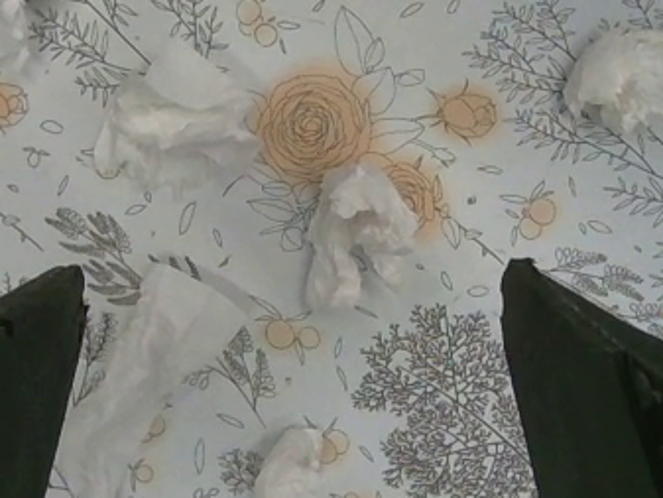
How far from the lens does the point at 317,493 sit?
0.302 meters

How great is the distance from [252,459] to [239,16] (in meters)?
0.167

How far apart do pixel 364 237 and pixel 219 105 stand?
0.215 feet

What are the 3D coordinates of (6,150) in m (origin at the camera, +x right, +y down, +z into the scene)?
(-0.121, -0.037, 0.281)

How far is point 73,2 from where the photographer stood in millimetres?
273

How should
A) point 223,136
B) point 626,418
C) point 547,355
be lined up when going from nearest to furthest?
point 626,418 → point 547,355 → point 223,136

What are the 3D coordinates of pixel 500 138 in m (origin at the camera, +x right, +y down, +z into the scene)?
(0.061, -0.040, 0.281)

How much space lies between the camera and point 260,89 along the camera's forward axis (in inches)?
10.95

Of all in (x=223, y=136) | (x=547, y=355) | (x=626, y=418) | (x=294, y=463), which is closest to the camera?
(x=626, y=418)

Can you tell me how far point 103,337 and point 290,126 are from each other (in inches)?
4.19

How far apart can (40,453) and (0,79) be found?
19.4 cm

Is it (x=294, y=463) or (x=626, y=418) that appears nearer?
(x=626, y=418)

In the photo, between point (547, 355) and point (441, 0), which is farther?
point (441, 0)

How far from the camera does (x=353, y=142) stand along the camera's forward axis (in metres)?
0.281

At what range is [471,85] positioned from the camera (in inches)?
10.95

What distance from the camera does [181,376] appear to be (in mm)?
283

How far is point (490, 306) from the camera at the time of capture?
0.291m

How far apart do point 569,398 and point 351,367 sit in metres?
0.183

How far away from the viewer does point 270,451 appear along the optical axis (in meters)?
0.291

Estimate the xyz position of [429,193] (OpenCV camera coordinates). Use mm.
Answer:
(36, -20, 284)

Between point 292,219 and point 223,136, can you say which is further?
point 292,219

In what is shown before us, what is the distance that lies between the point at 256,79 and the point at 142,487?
162 millimetres

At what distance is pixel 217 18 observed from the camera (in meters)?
0.274
